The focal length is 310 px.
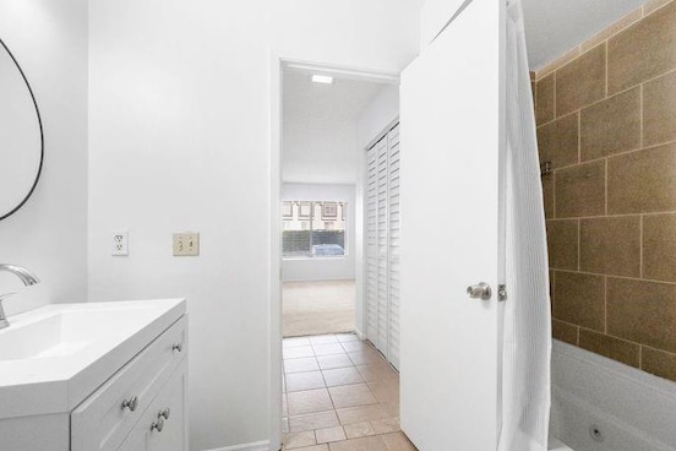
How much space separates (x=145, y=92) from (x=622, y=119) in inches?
88.6

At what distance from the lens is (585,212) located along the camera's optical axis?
161 centimetres

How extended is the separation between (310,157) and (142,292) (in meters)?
4.23

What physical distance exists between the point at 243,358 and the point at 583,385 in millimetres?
1701

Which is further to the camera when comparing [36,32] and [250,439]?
[250,439]

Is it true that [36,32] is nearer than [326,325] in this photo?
Yes

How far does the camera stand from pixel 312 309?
15.5ft

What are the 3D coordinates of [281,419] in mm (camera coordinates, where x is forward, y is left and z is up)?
(1633, 298, -1024)

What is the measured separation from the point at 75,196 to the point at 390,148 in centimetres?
210

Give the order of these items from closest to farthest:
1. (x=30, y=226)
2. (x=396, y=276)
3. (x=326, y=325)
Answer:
(x=30, y=226) < (x=396, y=276) < (x=326, y=325)

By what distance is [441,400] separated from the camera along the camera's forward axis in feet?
4.44

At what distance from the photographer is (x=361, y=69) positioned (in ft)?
5.69

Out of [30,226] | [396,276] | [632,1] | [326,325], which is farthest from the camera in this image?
[326,325]

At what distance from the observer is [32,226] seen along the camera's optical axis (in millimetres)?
1162

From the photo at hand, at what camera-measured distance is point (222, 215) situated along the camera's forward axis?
1584 millimetres

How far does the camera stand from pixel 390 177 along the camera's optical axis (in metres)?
2.69

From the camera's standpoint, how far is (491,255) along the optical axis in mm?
1067

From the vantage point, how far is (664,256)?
1.27 metres

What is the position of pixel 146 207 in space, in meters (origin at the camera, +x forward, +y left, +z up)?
(1.52, 0.91, 0.08)

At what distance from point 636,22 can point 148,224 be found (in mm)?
2414

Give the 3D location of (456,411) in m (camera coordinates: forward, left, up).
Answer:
(1.25, -0.48, -0.76)

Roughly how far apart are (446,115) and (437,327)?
93 cm
